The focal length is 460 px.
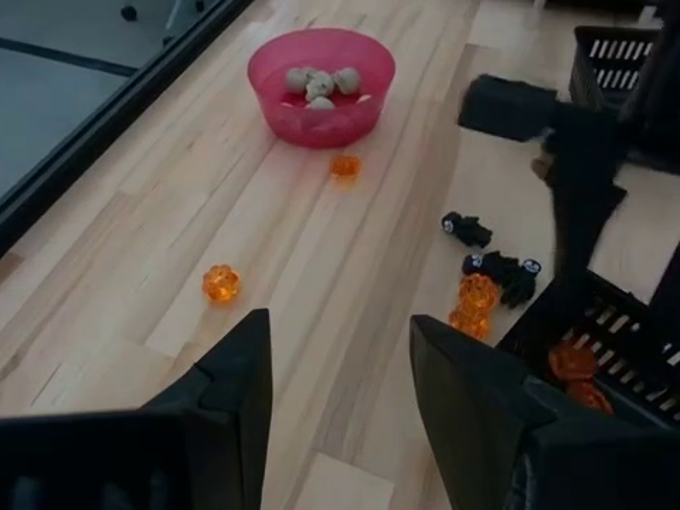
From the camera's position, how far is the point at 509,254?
31.1 cm

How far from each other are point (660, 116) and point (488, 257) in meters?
0.140

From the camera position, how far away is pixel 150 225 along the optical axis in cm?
32.6

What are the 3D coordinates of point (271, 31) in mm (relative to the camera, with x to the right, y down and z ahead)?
(-73, -237, 486)

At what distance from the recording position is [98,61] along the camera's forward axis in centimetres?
196.5

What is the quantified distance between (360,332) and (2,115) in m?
2.075

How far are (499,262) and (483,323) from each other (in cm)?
4.4

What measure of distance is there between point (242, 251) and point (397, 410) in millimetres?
145

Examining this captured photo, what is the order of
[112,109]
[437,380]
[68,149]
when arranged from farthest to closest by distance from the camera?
[112,109] → [68,149] → [437,380]

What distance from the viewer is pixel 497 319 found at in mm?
281

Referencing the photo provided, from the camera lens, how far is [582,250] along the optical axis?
0.197 m

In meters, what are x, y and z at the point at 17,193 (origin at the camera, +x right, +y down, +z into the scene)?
(-0.233, -0.044, 0.321)

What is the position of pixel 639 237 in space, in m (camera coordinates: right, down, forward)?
(0.205, -0.012, 0.319)

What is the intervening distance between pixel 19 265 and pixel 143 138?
0.143 metres

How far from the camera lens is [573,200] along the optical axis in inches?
7.34

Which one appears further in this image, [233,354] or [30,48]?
[30,48]

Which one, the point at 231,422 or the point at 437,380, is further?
the point at 437,380

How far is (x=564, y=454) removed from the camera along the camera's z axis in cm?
6.0

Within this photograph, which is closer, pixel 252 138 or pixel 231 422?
pixel 231 422

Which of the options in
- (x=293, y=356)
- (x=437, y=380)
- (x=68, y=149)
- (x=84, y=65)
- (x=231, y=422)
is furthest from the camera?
(x=84, y=65)

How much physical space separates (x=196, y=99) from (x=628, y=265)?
37.1 centimetres

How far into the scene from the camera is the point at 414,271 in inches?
11.90

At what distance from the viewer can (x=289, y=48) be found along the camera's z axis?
398 millimetres
